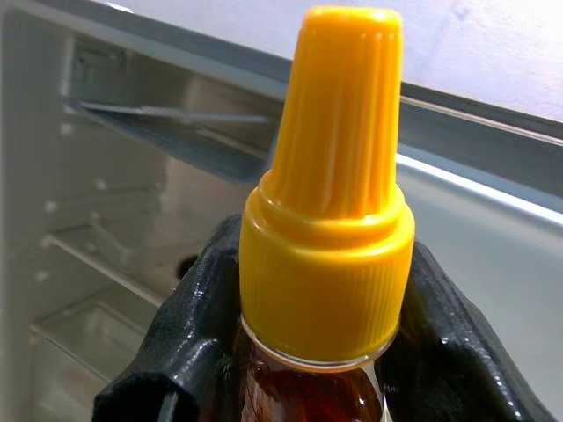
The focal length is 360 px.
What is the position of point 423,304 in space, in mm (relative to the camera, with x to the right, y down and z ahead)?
(25, 17, 62)

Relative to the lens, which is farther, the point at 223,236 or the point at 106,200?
the point at 106,200

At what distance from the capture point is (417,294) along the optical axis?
2.53 inches

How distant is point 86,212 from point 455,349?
647mm

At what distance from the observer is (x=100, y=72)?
511 mm

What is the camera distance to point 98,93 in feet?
1.692

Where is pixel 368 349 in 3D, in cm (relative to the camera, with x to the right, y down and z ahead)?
(1.5, 2.5, 6.1)

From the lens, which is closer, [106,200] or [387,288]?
[387,288]

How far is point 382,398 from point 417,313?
2.1 centimetres

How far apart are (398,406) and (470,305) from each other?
0.023m

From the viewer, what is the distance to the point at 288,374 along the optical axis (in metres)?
0.064

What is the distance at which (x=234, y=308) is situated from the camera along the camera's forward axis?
62 millimetres

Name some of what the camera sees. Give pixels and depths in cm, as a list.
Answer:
- yellow cap (326,202): 5.6 cm

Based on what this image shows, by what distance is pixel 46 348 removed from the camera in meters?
0.627

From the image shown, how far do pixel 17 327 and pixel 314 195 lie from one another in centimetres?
69.7

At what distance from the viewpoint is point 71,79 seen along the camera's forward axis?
1.601ft

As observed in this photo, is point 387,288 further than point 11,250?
No

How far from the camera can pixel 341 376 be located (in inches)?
2.53
